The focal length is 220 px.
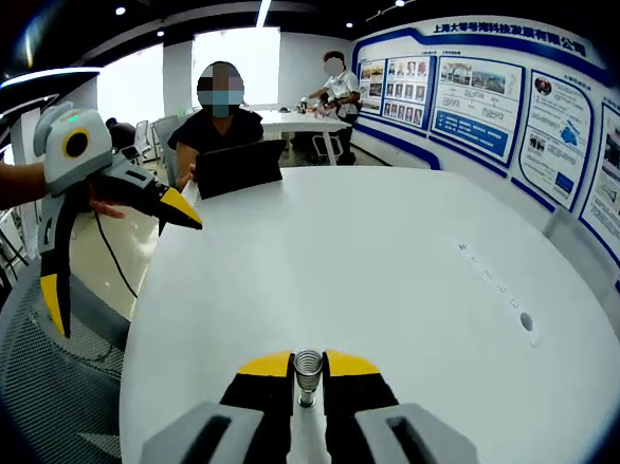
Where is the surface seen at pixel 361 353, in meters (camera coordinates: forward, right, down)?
(0.214, 0.057, 0.132)

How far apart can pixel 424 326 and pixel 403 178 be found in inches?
22.79

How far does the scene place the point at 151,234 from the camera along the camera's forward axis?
169.5 centimetres

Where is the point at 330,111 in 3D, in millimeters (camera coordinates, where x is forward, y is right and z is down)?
(2451, 250, -1484)

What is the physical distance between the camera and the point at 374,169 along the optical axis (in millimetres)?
748

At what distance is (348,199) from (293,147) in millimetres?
2325

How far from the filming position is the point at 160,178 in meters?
2.898

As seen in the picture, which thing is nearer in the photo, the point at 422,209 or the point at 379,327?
the point at 379,327

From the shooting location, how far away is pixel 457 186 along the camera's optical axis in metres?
0.722

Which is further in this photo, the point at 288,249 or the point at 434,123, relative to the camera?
the point at 434,123

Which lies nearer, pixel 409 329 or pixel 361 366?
pixel 361 366

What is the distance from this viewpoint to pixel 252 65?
3.300 m

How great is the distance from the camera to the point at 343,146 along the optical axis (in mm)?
2431

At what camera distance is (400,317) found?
254 millimetres

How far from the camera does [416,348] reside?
0.216 meters

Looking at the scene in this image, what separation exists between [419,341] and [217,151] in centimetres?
51.4

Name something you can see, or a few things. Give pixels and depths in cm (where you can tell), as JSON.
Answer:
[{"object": "table", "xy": [359, 261], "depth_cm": 34.3}, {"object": "spring", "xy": [306, 369]}]

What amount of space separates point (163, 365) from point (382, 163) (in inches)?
153.21
